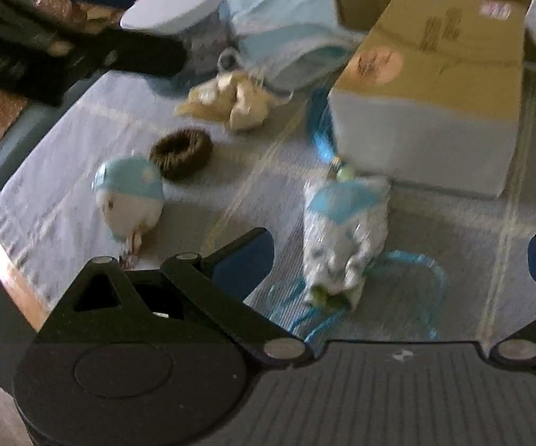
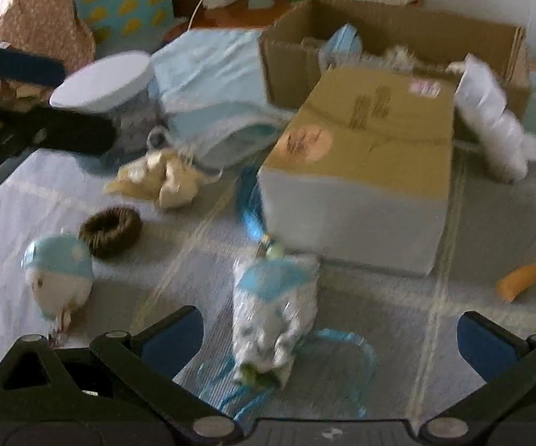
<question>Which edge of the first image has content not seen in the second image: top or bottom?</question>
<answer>bottom</answer>
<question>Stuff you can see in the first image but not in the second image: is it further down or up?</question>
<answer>down</answer>
